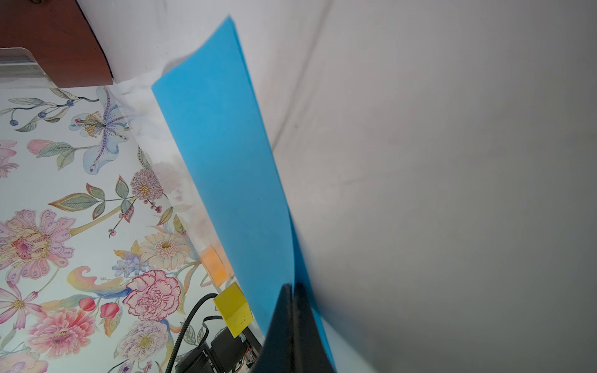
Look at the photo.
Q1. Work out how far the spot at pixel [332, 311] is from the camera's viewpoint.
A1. Around 3.2 inches

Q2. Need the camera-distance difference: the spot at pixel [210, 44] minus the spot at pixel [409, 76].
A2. Around 1.3 inches

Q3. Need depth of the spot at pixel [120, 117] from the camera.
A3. Around 22.5 inches

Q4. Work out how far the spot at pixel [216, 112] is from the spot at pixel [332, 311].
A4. Around 3.3 inches

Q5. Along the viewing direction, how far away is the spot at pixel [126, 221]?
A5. Around 22.9 inches

